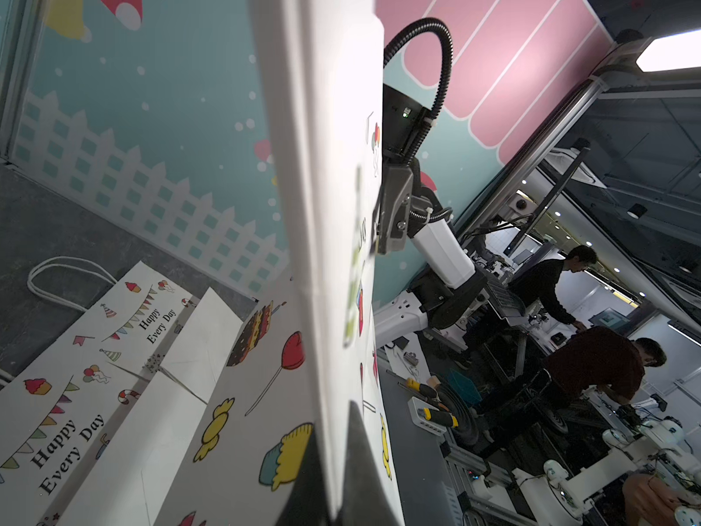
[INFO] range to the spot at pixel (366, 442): 7.7cm
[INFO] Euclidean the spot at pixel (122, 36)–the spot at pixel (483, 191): 86.4cm
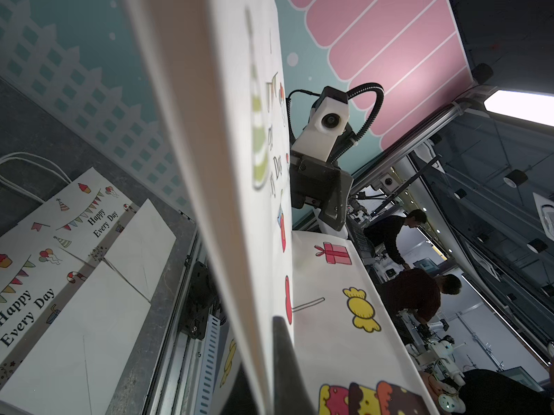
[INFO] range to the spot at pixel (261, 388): 6.3cm
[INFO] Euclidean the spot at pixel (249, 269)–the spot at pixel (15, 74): 93.5cm
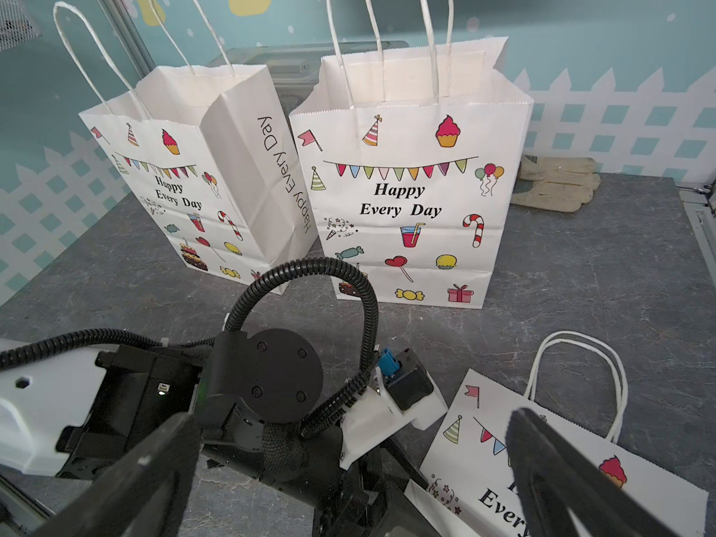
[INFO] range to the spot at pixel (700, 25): 43.6cm
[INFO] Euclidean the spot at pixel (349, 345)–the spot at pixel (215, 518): 22.7cm
